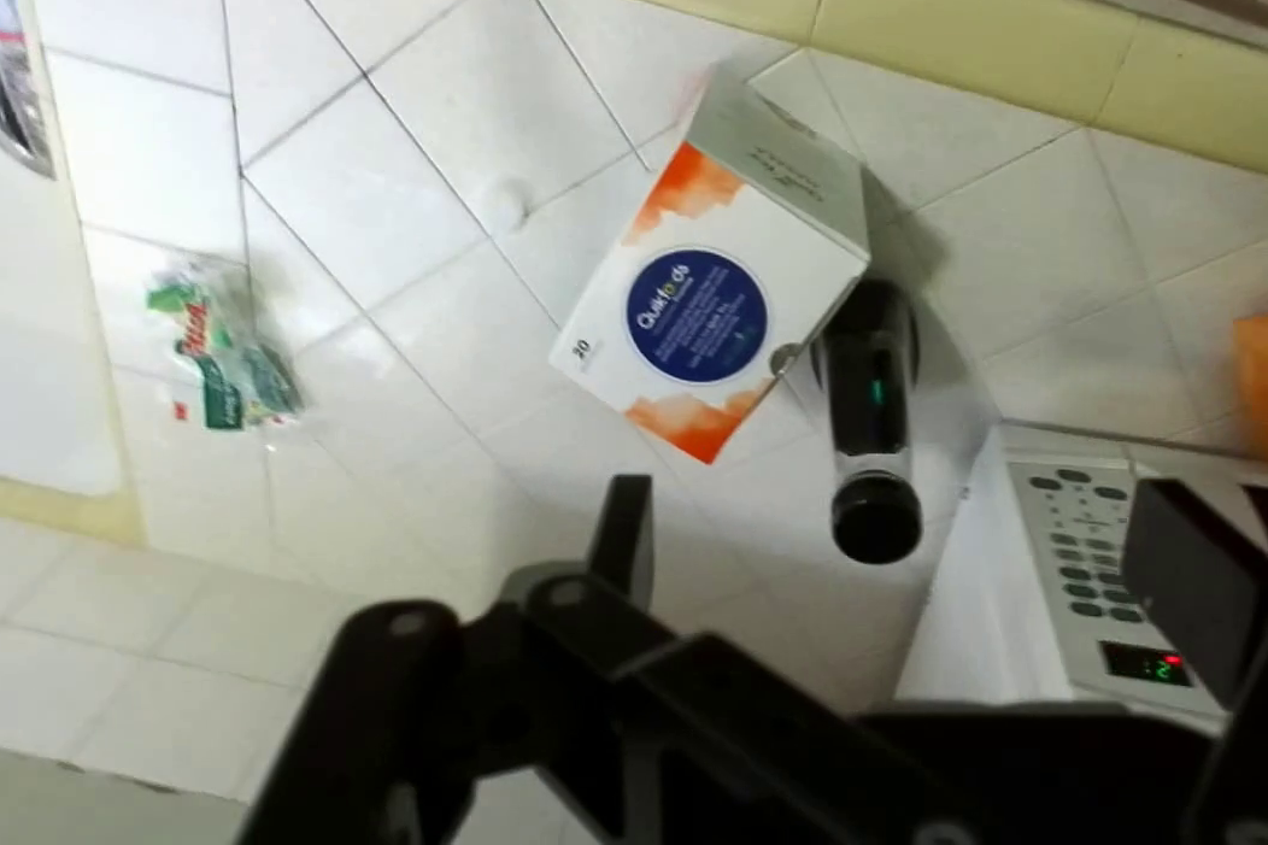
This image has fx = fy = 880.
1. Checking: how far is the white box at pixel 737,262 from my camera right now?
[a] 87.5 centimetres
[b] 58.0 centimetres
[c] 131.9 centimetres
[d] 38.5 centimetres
d
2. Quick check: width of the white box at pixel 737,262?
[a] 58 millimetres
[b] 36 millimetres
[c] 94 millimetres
c
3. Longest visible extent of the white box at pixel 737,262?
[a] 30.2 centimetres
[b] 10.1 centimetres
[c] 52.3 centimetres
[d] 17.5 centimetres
d
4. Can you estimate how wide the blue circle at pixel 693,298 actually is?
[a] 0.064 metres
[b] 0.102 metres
a
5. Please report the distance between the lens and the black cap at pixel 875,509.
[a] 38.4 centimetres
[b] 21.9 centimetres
a
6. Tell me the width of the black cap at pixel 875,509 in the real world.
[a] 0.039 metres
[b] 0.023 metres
a
